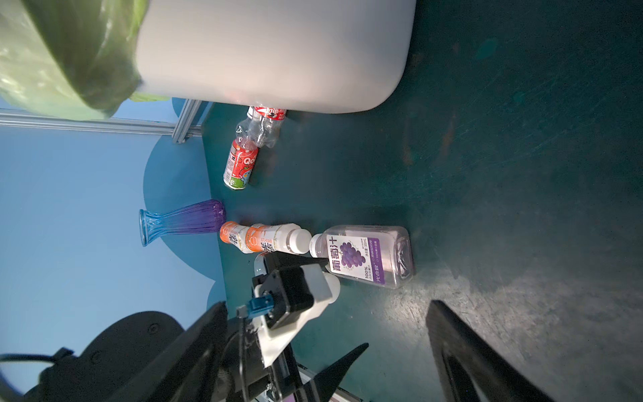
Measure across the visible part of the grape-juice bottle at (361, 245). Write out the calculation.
Real span ≈ 6.8 cm
Edges: (361, 281), (362, 226)
Span in the image = sqrt((362 - 361)^2 + (281 - 226)^2) = 55 px
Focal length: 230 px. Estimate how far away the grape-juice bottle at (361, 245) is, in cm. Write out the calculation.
Distance = focal length * real span / span in the image = 230 * 6.8 / 55 = 28.4 cm
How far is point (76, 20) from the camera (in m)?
0.084
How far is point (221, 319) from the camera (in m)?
0.092
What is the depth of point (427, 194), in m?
0.262
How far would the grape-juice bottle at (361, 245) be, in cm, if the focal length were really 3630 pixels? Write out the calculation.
Distance = focal length * real span / span in the image = 3630 * 6.8 / 55 = 448.8 cm
